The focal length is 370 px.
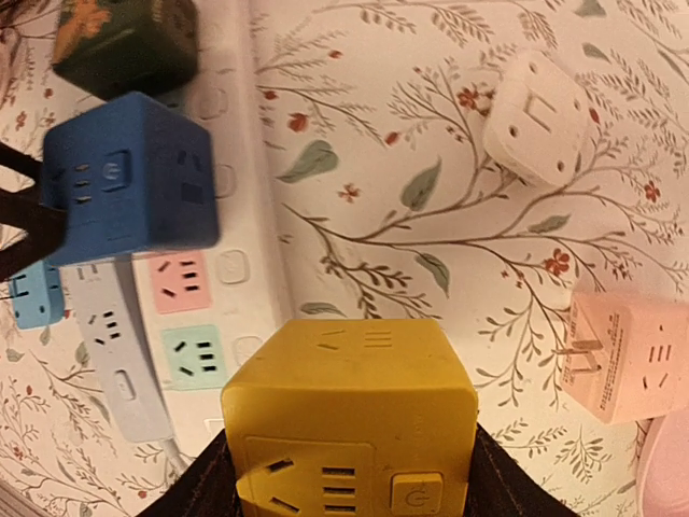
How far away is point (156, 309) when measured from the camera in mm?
172

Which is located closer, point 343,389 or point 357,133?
point 343,389

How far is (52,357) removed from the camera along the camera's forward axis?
8.41 inches

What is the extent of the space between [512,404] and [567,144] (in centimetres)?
15.0

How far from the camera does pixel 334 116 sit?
19.2 cm

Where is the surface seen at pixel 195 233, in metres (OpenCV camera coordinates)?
(-0.062, -0.010, 0.143)

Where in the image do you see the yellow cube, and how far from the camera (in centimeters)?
(349, 420), 7.3 centimeters

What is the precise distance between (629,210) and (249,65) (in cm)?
24.2

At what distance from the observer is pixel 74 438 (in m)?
0.216

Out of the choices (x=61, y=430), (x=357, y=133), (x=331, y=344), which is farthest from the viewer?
(x=61, y=430)

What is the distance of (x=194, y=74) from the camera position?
0.163m

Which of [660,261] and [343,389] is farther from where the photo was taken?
[660,261]

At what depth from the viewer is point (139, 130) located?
0.108m

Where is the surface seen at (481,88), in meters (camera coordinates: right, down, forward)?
(0.077, -0.096, 0.186)

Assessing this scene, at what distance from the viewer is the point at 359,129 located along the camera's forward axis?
19.2 cm

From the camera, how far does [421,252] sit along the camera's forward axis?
192mm

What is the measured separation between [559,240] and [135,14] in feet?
0.778

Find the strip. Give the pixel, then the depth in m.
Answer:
(241, 269), 0.169 m

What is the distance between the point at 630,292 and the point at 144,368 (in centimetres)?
29.3
